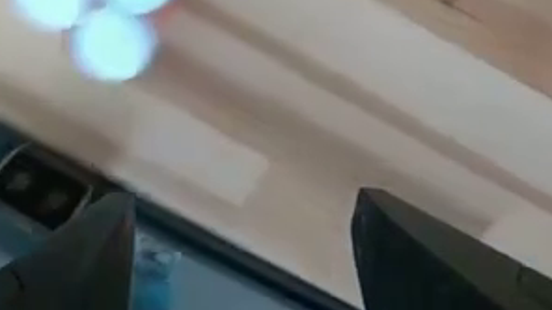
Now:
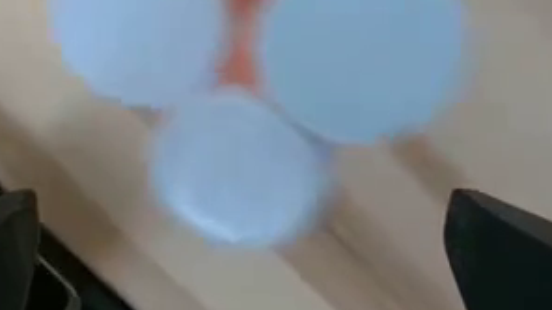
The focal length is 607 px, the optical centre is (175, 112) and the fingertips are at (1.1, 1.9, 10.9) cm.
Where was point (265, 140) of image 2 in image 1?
[119, 27]
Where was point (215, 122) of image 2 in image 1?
[97, 27]
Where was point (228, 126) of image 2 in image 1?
[103, 27]
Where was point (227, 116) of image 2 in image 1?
[98, 22]
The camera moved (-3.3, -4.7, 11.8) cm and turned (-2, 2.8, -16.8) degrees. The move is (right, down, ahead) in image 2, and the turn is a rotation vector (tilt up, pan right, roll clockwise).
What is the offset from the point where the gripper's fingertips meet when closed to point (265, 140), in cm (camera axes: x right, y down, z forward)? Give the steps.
Same point in image 1: (119, 27)
Lens distortion: small
Corrected for the turn = (119, 27) rotated by (2, -2.8, 16.8) degrees = (119, -12)
Disparity in y = -12 − 140 = -152 px
Pixels from centre = -12 − 112 = -124 px
Depth = (focal length × move down − pixels from centre × move ahead) ÷ disparity = (607 × (-4.7) − (-124) × 11.8) ÷ (-152) = (-2852.9 − (-1463.2)) ÷ (-152) = -1389.7 ÷ (-152) = 9.1 cm
Right of the camera = (x − centre x) × depth ÷ focal length = (265 − 175) × 9.1 ÷ 607 = 1.3 cm
Down from the camera = (y − centre y) × depth ÷ focal length = (140 − 112) × 9.1 ÷ 607 = 0.4 cm
Offset = (right, down, depth) − fingertips = (1.3, 0.4, 9.1) − (1.1, 1.9, 10.9) = (0.2, -1.5, -1.8) cm
If I closed now, would that point be between the fingertips? no
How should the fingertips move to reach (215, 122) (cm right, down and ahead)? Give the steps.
Same point in image 1: (97, 27)
Lens distortion: small
Corrected for the turn = (97, 27) rotated by (2, -2.8, 16.8) degrees = (98, -19)
Disparity in y = -19 − 122 = -141 px
Pixels from centre = -19 − 112 = -131 px
Depth = (focal length × move down − pixels from centre × move ahead) ÷ disparity = (607 × (-4.7) − (-131) × 11.8) ÷ (-141) = (-2852.9 − (-1545.8)) ÷ (-141) = -1307.1 ÷ (-141) = 9.3 cm
Right of the camera = (x − centre x) × depth ÷ focal length = (215 − 175) × 9.3 ÷ 607 = 0.6 cm
Down from the camera = (y − centre y) × depth ÷ focal length = (122 − 112) × 9.3 ÷ 607 = 0.2 cm
Offset = (right, down, depth) − fingertips = (0.6, 0.2, 9.3) − (1.1, 1.9, 10.9) = (-0.5, -1.7, -1.6) cm
If I closed now, would that point be between the fingertips? no
